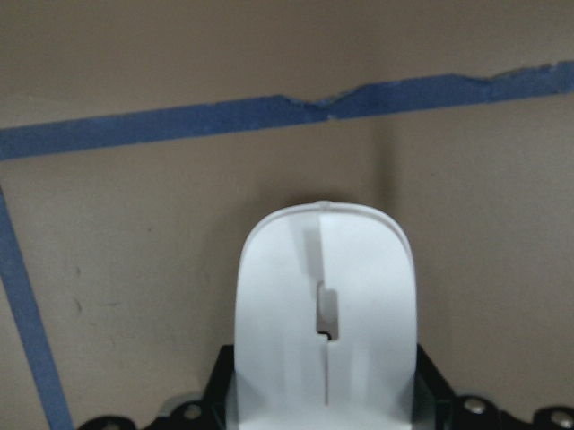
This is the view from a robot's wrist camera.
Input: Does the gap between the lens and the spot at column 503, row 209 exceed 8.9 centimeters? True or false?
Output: True
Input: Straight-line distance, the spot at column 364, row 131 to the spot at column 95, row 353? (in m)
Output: They're about 0.128 meters apart.
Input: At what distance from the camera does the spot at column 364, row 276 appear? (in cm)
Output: 12.9 centimeters, roughly.
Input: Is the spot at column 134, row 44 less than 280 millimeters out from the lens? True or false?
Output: True
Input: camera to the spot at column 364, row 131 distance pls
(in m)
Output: About 0.135 meters from the camera.
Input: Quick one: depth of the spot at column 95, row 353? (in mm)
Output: Maybe 158 millimeters.
